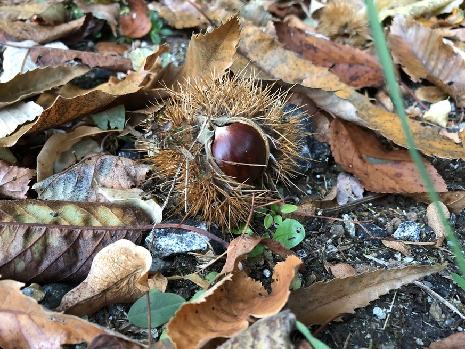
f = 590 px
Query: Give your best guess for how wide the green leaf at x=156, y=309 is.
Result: 13 mm
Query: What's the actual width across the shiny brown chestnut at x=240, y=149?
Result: 28 mm
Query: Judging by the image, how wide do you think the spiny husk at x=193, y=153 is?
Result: 66 mm
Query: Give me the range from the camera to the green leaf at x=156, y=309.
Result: 215 mm
